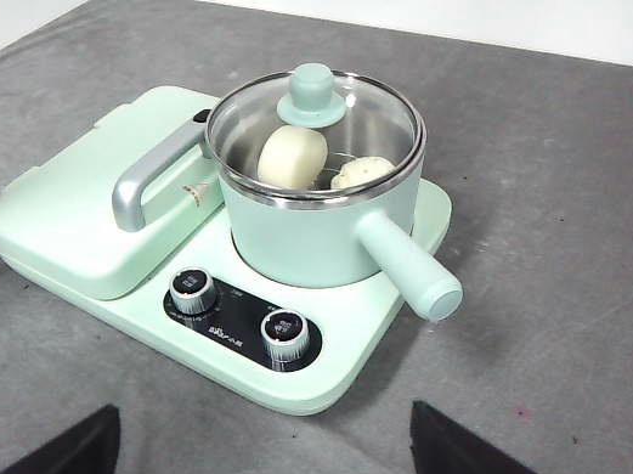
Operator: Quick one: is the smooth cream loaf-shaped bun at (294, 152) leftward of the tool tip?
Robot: No.
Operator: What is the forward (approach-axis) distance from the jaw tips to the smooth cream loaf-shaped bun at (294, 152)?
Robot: 13.1 inches more.
